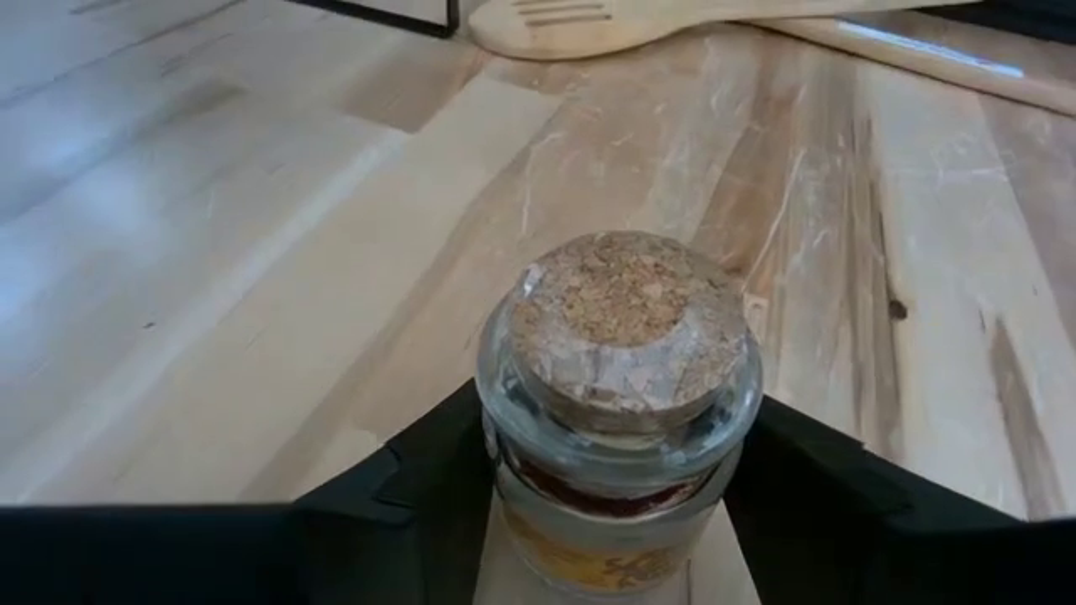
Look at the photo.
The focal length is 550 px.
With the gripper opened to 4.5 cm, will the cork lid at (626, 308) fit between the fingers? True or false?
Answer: True.
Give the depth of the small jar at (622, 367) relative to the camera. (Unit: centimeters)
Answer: 7 cm.
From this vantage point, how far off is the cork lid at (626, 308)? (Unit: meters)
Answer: 0.07 m.
